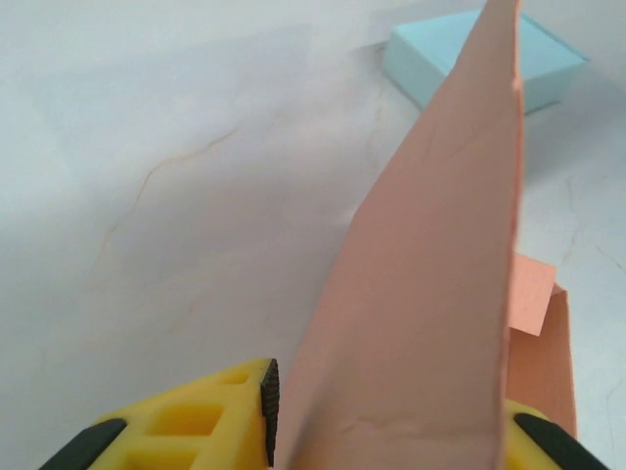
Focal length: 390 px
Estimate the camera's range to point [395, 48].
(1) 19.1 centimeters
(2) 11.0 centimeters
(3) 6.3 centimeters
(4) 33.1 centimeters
(4)
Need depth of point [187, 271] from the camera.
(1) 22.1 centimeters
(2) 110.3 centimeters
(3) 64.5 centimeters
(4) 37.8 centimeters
(1)
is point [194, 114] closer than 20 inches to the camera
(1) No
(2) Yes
(2)
